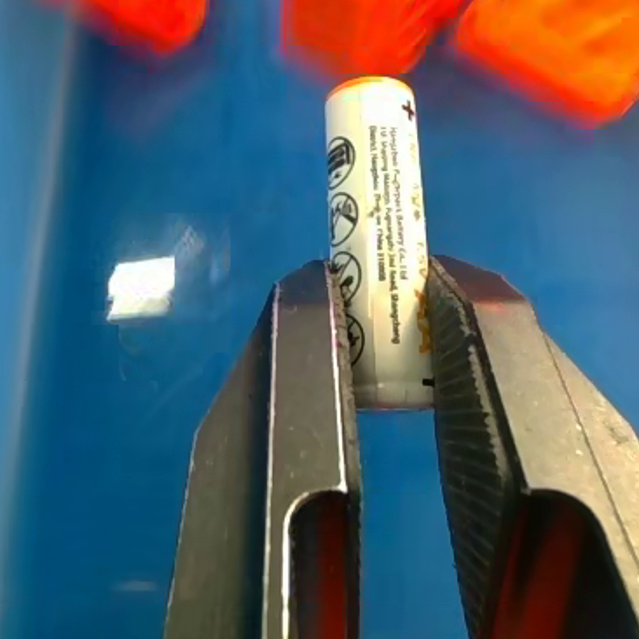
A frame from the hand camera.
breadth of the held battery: 0.014 meters.
